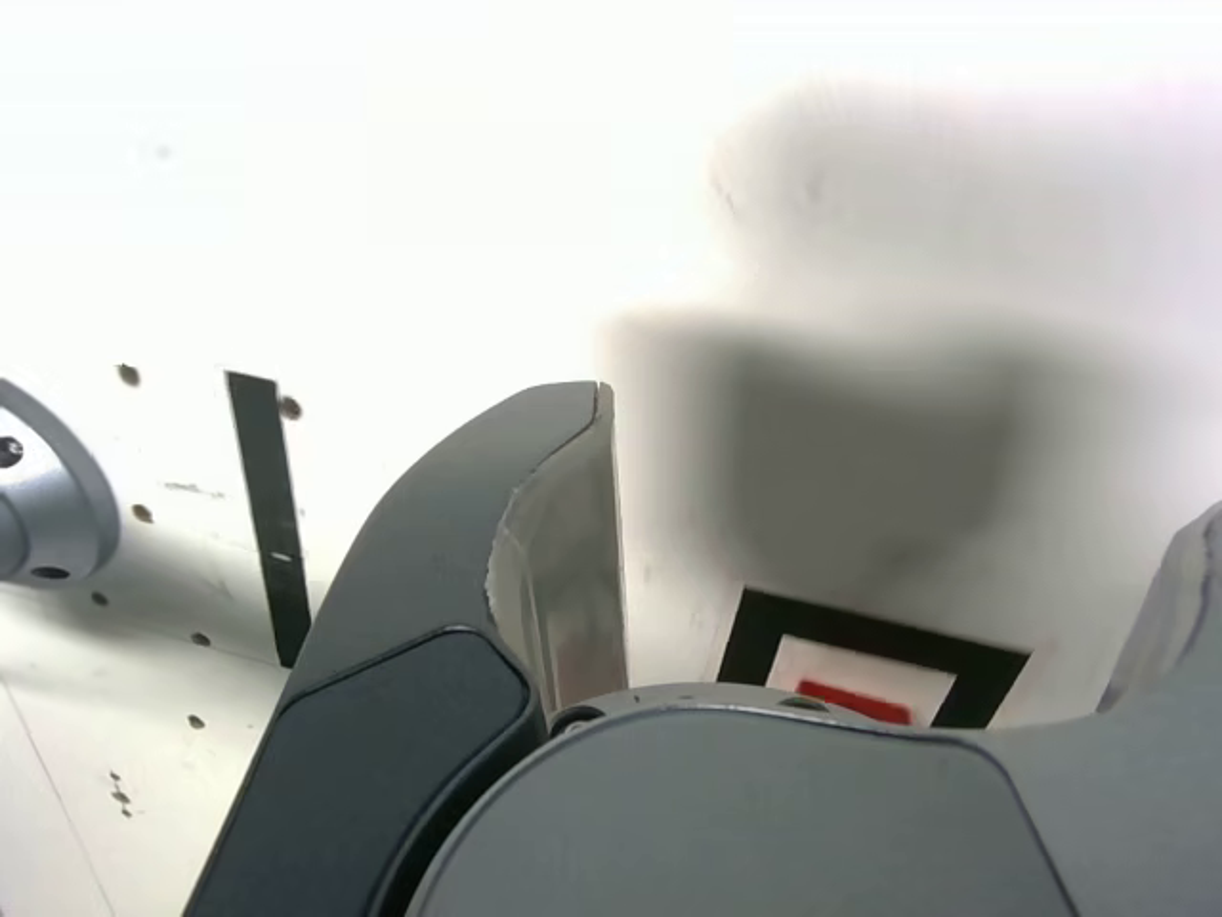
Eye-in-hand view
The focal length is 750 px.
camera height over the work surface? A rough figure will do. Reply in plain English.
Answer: The lens's height over the work surface is 20 cm.
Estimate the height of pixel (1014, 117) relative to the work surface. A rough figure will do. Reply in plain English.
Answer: Relative to the work surface, the height of pixel (1014, 117) is 0 cm.
